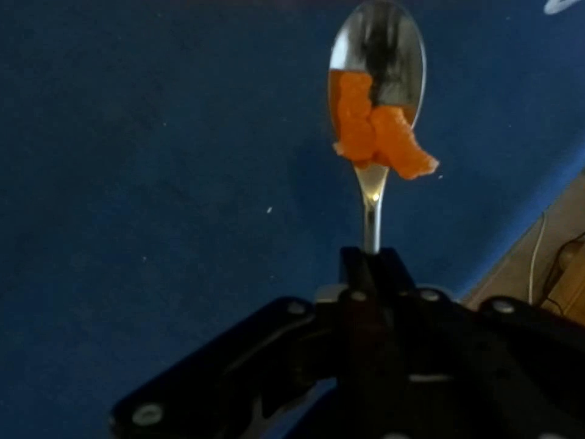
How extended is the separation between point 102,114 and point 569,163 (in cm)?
23.1

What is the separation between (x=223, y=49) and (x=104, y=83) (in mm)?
54

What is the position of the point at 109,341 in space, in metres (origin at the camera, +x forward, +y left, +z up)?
(0.220, 0.090, -0.060)

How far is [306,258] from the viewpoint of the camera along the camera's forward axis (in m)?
0.23

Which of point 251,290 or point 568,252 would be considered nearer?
point 251,290

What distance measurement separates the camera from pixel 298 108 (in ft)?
0.69

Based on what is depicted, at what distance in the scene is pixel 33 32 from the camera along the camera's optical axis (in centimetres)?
18.9

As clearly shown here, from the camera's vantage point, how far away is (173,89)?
0.658ft

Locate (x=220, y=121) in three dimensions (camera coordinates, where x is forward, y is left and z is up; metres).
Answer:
(0.206, 0.033, 0.045)

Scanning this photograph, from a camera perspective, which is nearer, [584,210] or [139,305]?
[139,305]

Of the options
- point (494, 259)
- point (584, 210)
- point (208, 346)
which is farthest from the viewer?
point (584, 210)

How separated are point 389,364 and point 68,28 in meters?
0.19

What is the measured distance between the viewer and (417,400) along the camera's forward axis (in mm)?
80

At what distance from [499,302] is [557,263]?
4.499 ft

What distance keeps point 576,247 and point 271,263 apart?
4.370 ft

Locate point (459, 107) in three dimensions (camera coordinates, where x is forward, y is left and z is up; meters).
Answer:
(0.219, -0.082, 0.055)

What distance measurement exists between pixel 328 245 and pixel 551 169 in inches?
4.81

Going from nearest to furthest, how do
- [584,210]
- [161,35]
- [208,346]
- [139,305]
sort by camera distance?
[208,346], [161,35], [139,305], [584,210]

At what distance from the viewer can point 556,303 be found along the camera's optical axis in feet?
4.04

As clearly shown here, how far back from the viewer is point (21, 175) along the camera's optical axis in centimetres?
19.9

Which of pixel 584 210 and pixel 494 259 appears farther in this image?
pixel 584 210

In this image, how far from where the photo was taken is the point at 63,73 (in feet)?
0.64

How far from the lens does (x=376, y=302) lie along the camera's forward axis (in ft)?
0.41
